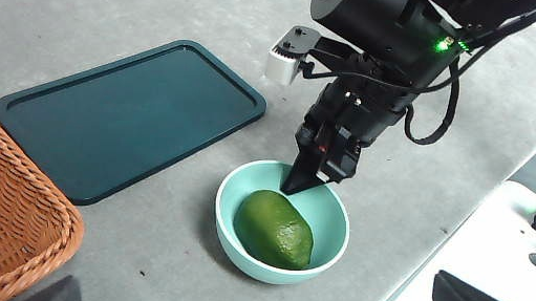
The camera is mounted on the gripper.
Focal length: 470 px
Estimate how far the teal bowl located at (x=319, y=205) sits to the left or right of the gripper tips. Answer in centimetres. A rough figure will do. Return JSON. Positive means left. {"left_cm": -6}
Along the gripper's pointing direction, would the teal bowl lie beyond a 40 centimetres advance? Return JSON. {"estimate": false}
For alignment with the dark tray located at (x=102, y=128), what lateral step should the arm take? Answer in centimetres. A rough figure will do. Return JSON. Positive means left. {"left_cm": 17}
